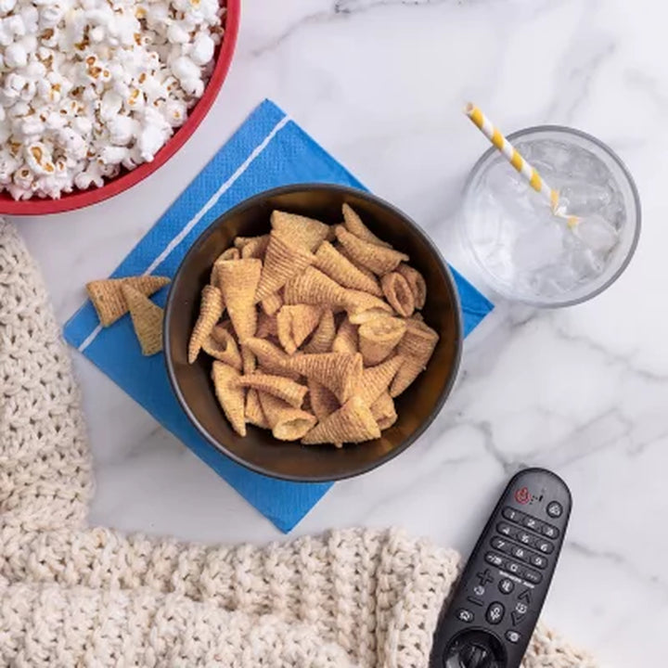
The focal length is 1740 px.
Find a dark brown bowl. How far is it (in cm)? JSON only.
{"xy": [262, 440], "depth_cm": 88.7}
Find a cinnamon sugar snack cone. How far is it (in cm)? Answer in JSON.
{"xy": [115, 297], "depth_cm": 91.7}
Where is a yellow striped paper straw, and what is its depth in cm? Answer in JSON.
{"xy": [518, 161], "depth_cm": 83.6}
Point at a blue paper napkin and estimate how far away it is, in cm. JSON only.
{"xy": [164, 252], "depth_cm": 92.3}
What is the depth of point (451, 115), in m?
0.918
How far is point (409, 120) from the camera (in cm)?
91.8
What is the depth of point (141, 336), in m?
0.915
